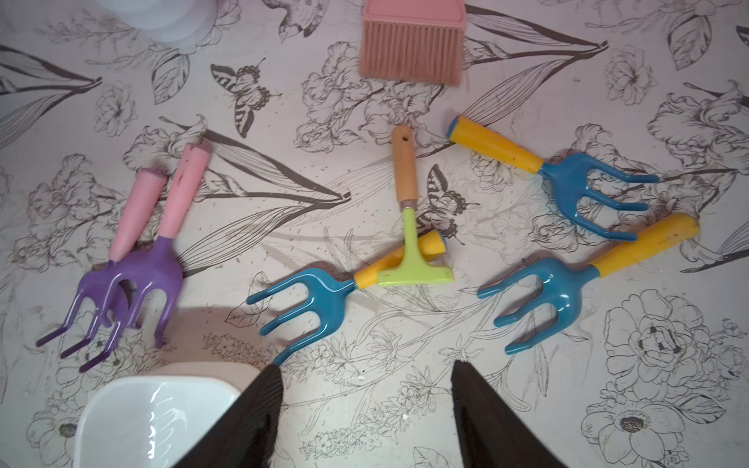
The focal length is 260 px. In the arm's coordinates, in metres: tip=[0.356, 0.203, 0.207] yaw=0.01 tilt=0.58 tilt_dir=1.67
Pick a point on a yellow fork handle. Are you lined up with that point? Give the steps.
Yellow fork handle: at (677, 226)
Going straight down, the gripper lands at: (379, 300)
Error right in the image ≈ 0.297 m
Error up in the image ≈ 0.074 m
Image right, in the arm's axes = (cos(yaw), sin(yaw)) = (cos(0.01), sin(0.01)) = (1.000, 0.010)
Image up, in the arm's axes = (-sin(yaw), cos(yaw)) = (-0.010, 1.000)
Move = error right × image right + error up × image up = 0.297 × (1.000, 0.010) + 0.074 × (-0.010, 1.000) = (0.296, 0.077) m
Goal = tip + move = (0.356, 0.203) + (0.296, 0.077) = (0.652, 0.280) m
Distance to move = √(0.296² + 0.077²) = 0.306 m
Lined up (within 0.02 m)? 0.306 ≥ 0.02, so no
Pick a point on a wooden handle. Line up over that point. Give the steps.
Wooden handle: at (404, 155)
Going straight down, the gripper lands at: (379, 300)
Error right in the image ≈ 0.026 m
Error up in the image ≈ 0.146 m
Image right, in the arm's axes = (cos(yaw), sin(yaw)) = (cos(0.01), sin(0.01)) = (1.000, 0.010)
Image up, in the arm's axes = (-sin(yaw), cos(yaw)) = (-0.010, 1.000)
Move = error right × image right + error up × image up = 0.026 × (1.000, 0.010) + 0.146 × (-0.010, 1.000) = (0.025, 0.146) m
Goal = tip + move = (0.356, 0.203) + (0.025, 0.146) = (0.381, 0.349) m
Distance to move = √(0.025² + 0.146²) = 0.148 m
Lined up before moving (within 0.02 m)? 0.148 ≥ 0.02, so no
